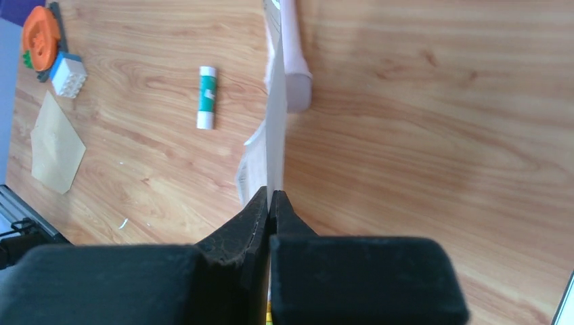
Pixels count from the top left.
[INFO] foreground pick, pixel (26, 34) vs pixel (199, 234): pixel (199, 234)
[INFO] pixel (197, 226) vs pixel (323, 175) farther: pixel (197, 226)
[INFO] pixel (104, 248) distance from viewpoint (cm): 3.4
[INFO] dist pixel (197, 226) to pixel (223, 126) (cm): 14.6
